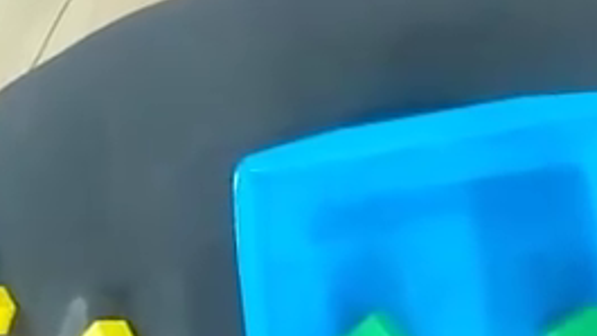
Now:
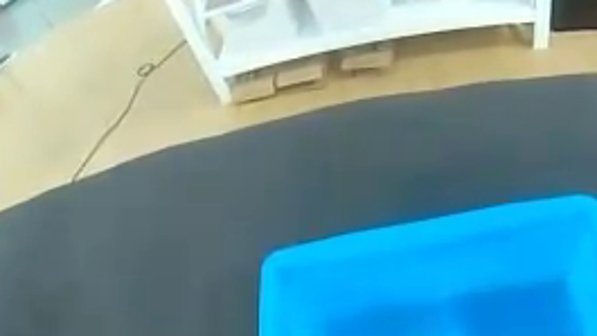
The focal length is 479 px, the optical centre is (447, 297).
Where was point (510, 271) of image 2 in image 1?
[523, 167]
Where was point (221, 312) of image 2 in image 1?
[202, 205]
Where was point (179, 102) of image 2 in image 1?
out of view
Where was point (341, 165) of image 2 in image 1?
[325, 24]
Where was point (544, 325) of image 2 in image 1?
[557, 224]
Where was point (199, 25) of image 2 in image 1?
out of view
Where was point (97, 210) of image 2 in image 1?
[60, 102]
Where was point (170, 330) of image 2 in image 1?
[150, 230]
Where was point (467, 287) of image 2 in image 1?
[474, 180]
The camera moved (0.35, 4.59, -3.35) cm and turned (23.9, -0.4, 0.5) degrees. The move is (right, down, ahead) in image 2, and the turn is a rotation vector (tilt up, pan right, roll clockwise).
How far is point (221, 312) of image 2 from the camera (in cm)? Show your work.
Match in image 1: (202, 205)
Lens distortion: too large to triangulate
Depth ≈ 29.5 cm
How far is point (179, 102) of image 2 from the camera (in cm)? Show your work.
Match in image 1: out of view, so can't triangulate
Depth ≈ 151.8 cm
